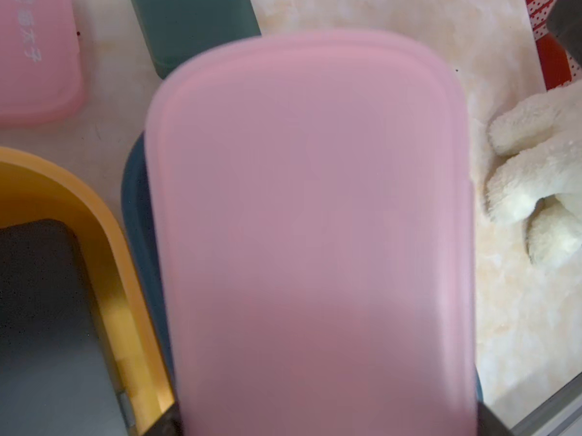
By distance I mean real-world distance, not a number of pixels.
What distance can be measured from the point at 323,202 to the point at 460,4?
360 millimetres

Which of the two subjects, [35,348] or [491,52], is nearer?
[35,348]

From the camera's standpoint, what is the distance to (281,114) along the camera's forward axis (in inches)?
2.83

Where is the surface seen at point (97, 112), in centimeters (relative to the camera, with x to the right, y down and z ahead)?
(-11.2, -5.7, 20.9)

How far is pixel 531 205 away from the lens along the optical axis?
28.8 cm

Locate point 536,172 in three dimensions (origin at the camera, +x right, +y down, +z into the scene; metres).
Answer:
(0.220, -0.038, 0.272)

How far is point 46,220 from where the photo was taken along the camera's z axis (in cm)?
16.8

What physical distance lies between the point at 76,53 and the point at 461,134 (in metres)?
0.208

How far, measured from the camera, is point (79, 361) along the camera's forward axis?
164mm

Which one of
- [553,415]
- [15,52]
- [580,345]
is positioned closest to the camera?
[15,52]

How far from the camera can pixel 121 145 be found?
0.693 ft

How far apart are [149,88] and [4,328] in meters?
0.142

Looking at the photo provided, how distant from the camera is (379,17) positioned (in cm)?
28.6

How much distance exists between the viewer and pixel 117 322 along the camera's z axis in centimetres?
18.3

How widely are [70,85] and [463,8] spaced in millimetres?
347

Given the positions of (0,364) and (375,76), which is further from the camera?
(0,364)

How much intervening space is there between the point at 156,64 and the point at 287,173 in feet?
0.588

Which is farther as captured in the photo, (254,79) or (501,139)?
(501,139)

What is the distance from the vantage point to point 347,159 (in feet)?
0.228

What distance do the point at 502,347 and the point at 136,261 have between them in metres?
0.324

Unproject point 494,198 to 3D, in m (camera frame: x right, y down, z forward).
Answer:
(0.199, -0.018, 0.300)

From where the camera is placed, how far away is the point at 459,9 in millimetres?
322

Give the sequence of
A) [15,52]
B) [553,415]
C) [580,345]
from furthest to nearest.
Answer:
[580,345]
[553,415]
[15,52]
